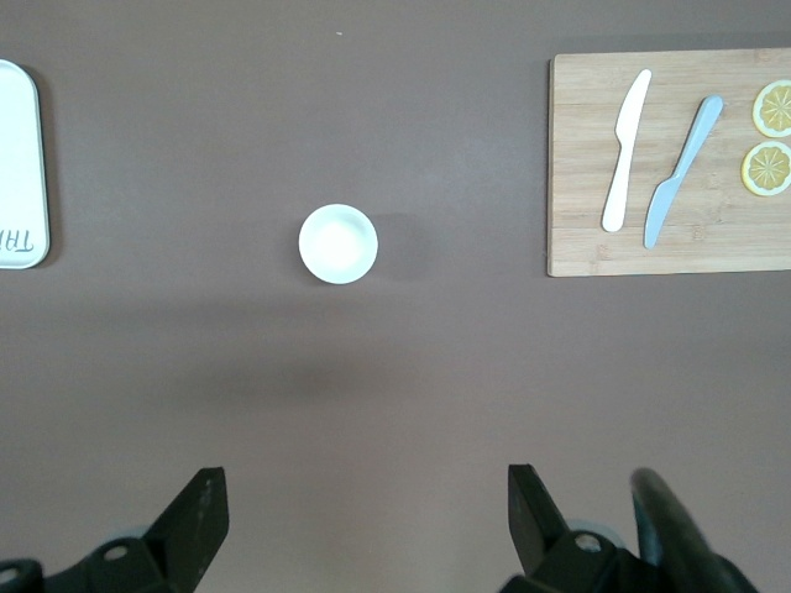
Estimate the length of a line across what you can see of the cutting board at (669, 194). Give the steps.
True size ~ 23.8 cm
Endpoints: (666, 52), (672, 272)
Size in pixels = sqrt((672 - 666)**2 + (272 - 52)**2) = 220 px
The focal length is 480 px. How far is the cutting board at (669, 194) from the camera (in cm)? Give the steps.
Distance = focal length * true size / size in pixels = 480 * 23.8 / 220 = 51.9 cm
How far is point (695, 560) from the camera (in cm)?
9.4
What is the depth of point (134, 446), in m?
0.575
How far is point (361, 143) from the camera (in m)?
0.528
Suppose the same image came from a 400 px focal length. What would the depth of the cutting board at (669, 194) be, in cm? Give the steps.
Distance = focal length * true size / size in pixels = 400 * 23.8 / 220 = 43.3 cm
